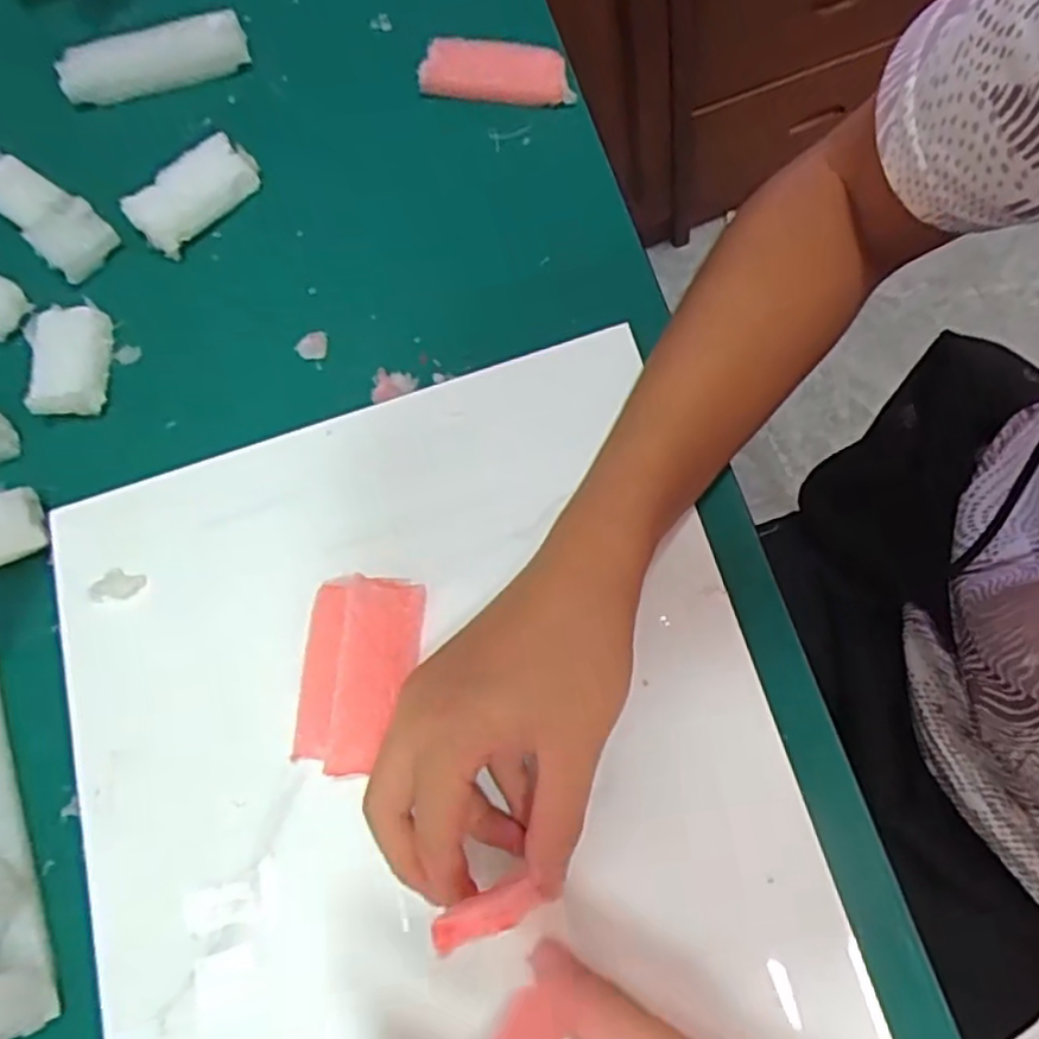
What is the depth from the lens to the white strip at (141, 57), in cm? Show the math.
Opposite edges: (59, 83), (247, 36)
True size across the view: about 11.2 cm
Size in pixels = sqrt((247 - 59)^2 + (83 - 36)^2) = 194 px
Focal length: about 790 px
Depth = focal length * true size / size in pixels = 790 * 11.2 / 194 = 45.6 cm
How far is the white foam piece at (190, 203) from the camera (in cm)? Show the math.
Opposite edges: (142, 234), (243, 148)
True size across the view: about 7.2 cm
Size in pixels = sqrt((243 - 142)^2 + (234 - 148)^2) = 133 px
Depth = focal length * true size / size in pixels = 790 * 7.2 / 133 = 42.8 cm
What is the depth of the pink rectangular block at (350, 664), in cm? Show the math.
Opposite edges: (373, 577), (343, 777)
True size across the view: about 8.7 cm
Size in pixels = sqrt((373 - 343)^2 + (777 - 577)^2) = 202 px
Depth = focal length * true size / size in pixels = 790 * 8.7 / 202 = 34.0 cm
